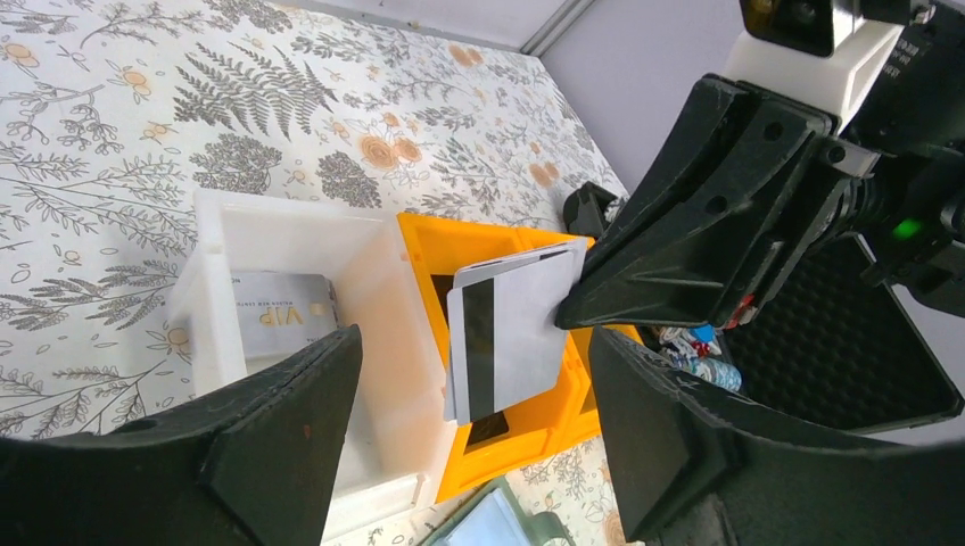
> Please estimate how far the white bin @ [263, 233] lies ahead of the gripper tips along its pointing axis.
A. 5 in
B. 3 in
A
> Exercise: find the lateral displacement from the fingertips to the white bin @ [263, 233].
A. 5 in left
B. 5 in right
A
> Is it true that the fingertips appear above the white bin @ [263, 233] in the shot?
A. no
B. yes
A
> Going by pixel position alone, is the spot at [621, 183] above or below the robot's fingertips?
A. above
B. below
A
